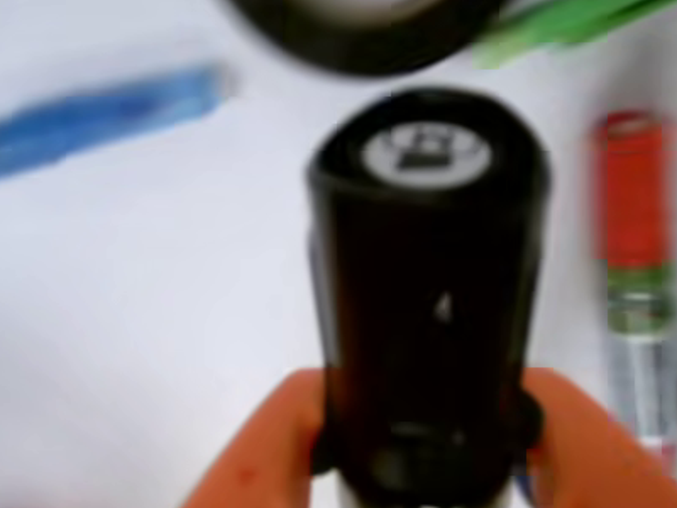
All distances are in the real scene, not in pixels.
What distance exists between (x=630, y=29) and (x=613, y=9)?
0.012 meters

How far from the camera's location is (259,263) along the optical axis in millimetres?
158

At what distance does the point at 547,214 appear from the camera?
16.3 cm

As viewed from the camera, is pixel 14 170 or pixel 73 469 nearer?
pixel 14 170

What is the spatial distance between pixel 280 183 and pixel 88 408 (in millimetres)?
83

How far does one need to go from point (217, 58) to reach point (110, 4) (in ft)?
0.075

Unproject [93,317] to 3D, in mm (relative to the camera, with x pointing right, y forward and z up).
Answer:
(-62, 159, -16)

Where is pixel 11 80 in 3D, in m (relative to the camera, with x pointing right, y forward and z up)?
(-0.069, 0.132, 0.037)

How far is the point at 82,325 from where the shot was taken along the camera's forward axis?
0.159 m

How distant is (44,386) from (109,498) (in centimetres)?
4.3

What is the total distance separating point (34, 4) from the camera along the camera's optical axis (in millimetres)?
125

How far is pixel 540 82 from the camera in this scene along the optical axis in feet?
0.474

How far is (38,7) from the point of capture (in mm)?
126

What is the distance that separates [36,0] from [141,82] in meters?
0.024

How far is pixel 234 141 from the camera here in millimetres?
143

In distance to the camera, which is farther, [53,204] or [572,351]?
[572,351]

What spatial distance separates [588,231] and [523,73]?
5.4 cm

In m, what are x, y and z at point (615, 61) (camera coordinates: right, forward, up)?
(0.073, 0.144, 0.051)

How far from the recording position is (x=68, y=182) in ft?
0.469

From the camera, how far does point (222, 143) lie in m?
0.142
